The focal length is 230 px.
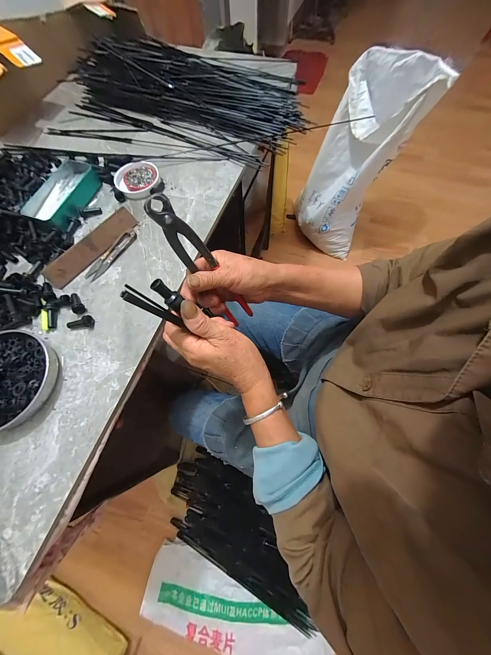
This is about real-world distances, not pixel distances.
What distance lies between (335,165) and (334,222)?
24.3cm

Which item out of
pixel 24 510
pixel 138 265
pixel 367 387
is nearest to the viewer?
pixel 367 387

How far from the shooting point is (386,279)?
334mm

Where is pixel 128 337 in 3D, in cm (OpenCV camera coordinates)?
(-18.5, 1.5, 36.5)

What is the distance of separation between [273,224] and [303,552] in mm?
1396

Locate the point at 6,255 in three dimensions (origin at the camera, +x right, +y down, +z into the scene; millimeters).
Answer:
(-437, -132, 423)

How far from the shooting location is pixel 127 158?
50.2 centimetres

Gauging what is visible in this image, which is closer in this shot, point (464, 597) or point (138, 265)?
point (464, 597)

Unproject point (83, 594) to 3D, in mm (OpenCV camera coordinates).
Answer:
(-582, 957, 831)

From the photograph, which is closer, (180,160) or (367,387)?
(367,387)

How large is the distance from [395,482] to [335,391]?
114 mm

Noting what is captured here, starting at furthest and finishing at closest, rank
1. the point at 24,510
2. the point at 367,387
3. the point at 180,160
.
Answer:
the point at 180,160 > the point at 24,510 > the point at 367,387

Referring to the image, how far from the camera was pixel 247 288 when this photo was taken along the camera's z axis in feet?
0.964

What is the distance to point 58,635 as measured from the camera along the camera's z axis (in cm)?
73.4

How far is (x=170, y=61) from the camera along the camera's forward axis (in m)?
0.568

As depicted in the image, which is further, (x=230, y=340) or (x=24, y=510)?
(x=24, y=510)

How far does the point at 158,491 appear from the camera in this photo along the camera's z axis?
35.85 inches

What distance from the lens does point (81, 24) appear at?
2.036ft

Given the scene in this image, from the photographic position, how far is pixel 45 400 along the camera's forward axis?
0.332 m

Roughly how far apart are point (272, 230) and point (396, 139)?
2.193 ft

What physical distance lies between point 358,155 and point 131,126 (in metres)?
0.931

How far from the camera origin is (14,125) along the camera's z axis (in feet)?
1.983

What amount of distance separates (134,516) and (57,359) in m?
0.925
